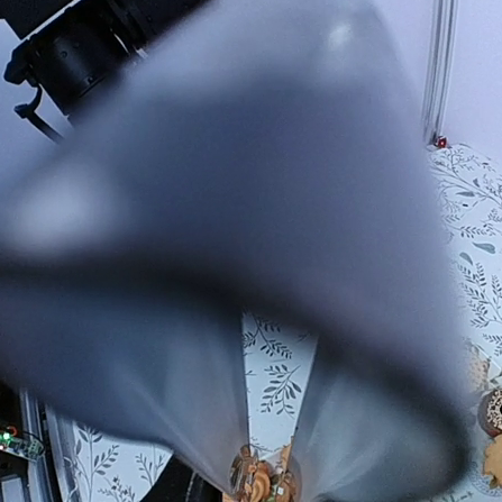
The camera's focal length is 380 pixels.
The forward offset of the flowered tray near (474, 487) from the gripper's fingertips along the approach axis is 4.7 centimeters.
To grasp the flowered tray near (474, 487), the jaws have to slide right.
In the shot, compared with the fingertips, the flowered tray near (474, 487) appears lower.
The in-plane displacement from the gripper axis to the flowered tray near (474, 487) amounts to 16.5 centimeters right and 18.2 centimeters down.
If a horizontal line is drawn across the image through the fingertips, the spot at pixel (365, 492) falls below it.
